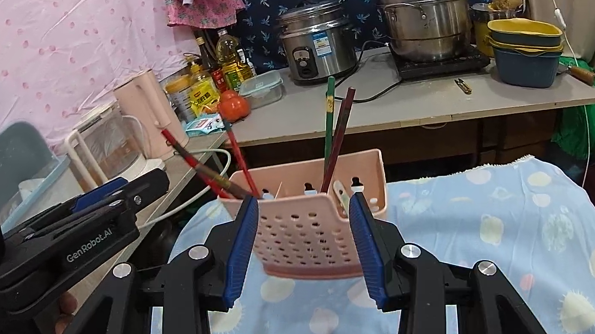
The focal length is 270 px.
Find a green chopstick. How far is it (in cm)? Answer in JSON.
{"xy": [331, 79], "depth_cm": 28.5}
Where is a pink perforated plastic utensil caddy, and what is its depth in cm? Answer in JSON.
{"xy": [302, 240], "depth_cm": 28.4}
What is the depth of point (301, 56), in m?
0.836
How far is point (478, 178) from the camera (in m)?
0.370
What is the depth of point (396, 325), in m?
0.220
